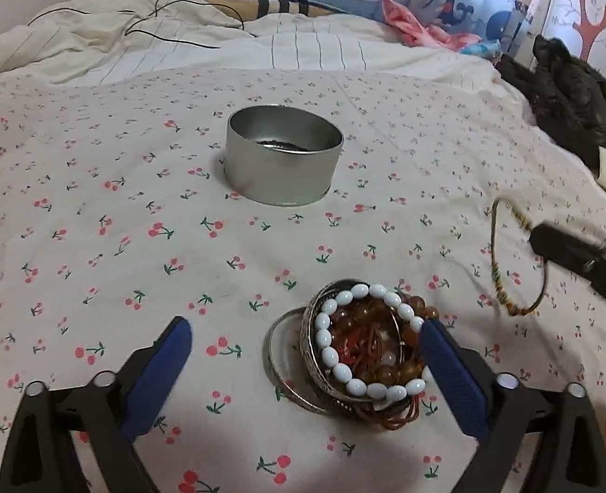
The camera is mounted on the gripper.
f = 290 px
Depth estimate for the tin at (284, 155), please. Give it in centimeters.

The camera sees the tin at (284, 155) at a depth of 19.7 cm.

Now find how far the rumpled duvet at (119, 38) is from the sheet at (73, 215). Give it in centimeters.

From the sheet at (73, 215) to the rumpled duvet at (119, 38) it is 63.2 cm.

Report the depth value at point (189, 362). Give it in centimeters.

Along the camera's viewing axis, point (189, 362) is 13.2 cm out.

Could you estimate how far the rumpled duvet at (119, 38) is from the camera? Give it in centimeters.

The distance between the camera and the rumpled duvet at (119, 38) comes out to 46.4 cm.

